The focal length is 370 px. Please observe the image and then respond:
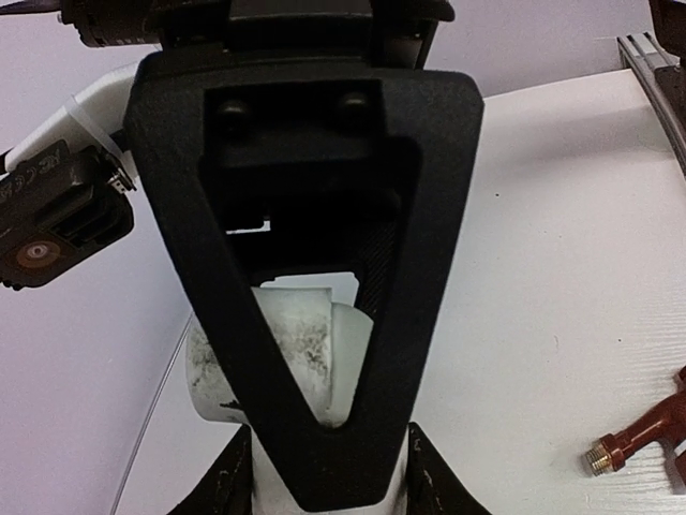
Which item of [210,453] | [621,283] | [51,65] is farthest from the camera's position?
[51,65]

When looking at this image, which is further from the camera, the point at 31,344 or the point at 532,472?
the point at 31,344

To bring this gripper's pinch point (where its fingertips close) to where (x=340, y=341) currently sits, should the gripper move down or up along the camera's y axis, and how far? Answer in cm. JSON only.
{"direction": "up", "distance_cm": 3.4}

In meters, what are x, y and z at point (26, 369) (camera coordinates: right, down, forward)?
(-0.478, 0.184, 0.407)

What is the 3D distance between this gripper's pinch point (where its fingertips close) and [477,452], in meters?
0.207

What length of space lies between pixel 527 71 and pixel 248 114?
0.546 meters

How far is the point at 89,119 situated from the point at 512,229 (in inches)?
14.01

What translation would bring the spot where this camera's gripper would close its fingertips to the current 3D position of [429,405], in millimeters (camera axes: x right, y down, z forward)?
(81, 79, 191)

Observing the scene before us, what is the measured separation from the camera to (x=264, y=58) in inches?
2.16

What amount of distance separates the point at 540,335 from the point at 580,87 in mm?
354

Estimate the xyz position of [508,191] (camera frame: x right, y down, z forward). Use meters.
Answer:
(0.192, -0.066, 0.366)

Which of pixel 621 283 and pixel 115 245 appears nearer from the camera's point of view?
pixel 621 283

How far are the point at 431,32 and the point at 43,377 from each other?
25.46 inches

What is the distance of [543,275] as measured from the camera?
0.947 feet

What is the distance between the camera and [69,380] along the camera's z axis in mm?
458

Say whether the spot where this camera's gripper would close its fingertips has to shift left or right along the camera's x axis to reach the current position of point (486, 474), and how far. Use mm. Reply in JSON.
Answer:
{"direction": "right", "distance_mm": 114}

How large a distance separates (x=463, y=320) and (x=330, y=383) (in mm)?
277

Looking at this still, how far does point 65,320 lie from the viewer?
18.55 inches

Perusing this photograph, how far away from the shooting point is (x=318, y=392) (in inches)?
2.59

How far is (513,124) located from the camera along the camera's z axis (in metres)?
0.419

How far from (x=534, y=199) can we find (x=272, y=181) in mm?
356

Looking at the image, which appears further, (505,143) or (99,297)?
(99,297)

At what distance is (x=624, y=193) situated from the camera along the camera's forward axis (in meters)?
0.273

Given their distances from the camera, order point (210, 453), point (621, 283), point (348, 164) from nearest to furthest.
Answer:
point (348, 164) < point (621, 283) < point (210, 453)

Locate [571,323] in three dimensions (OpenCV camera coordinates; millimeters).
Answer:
(193, 58, 249)

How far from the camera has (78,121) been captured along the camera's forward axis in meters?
0.082

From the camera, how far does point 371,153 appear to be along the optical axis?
0.200 ft
